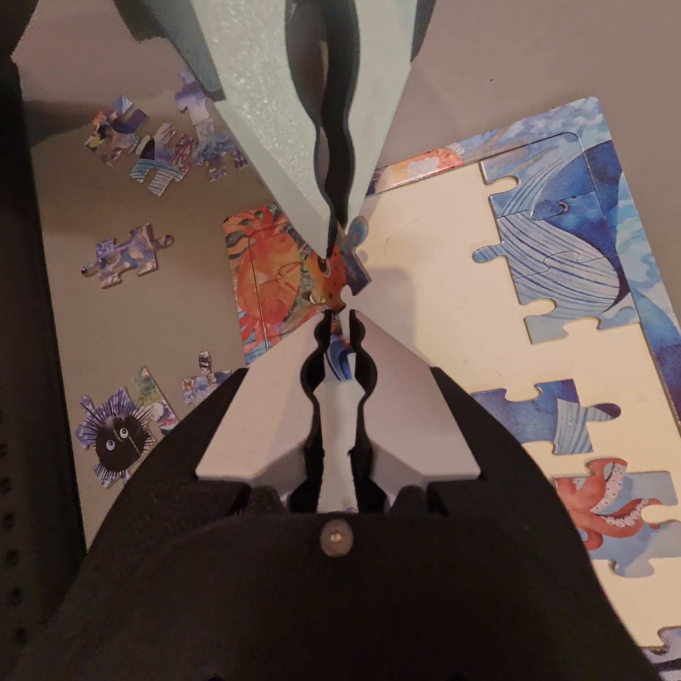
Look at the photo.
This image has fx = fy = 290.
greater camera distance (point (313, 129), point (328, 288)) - Point (328, 288).
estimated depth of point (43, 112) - 23.2 centimetres.
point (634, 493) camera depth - 12.8 centimetres.
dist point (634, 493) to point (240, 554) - 17.3 centimetres.
